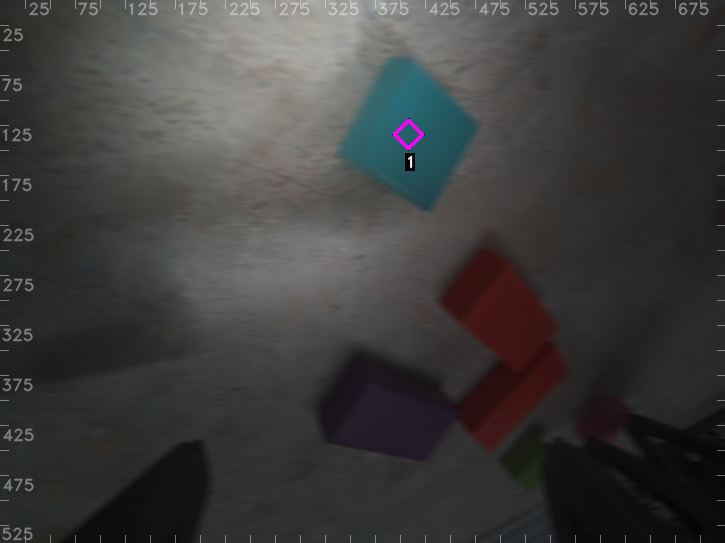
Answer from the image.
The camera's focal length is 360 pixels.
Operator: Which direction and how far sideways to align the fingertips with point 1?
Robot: right 0.8 centimetres
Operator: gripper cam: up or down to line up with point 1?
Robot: up
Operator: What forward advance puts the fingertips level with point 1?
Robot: approx. 3.9 centimetres
